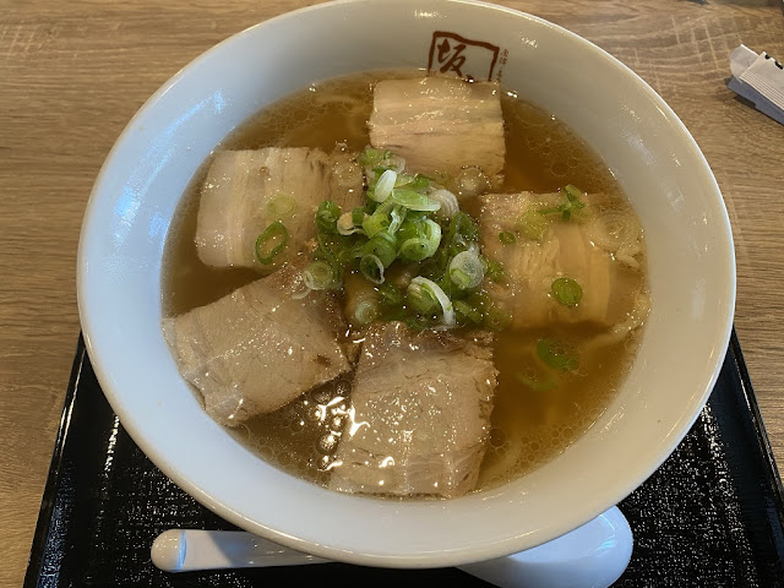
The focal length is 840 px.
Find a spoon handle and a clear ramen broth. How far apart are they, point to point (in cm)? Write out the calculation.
Spoon handle: at (221, 551), depth ~ 26.8 cm
Clear ramen broth: at (327, 406), depth ~ 27.9 cm
Gap across the image ~ 5.6 cm
Depth gap = 27.9 - 26.8 = 1.1 cm
Distance = sqrt(gap across the image**2 + depth gap**2) = sqrt(5.6**2 + 1.1**2) = 5.7 cm
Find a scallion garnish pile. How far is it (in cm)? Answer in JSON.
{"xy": [404, 251], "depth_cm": 27.8}
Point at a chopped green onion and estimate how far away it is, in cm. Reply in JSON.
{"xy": [414, 200], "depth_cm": 28.0}
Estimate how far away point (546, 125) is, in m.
0.322
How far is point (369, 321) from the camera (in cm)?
28.6
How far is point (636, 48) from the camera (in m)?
0.403
